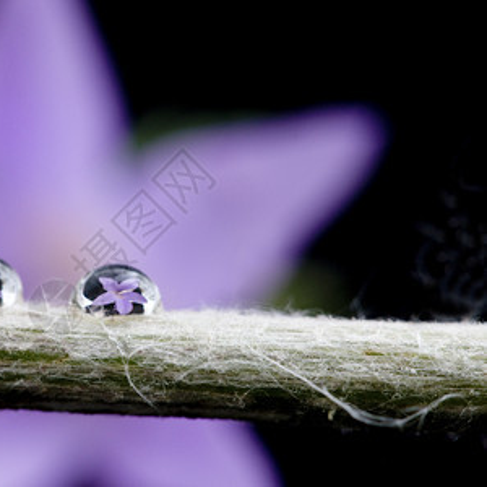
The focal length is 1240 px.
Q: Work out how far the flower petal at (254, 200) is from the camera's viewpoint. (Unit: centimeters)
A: 4.6 cm
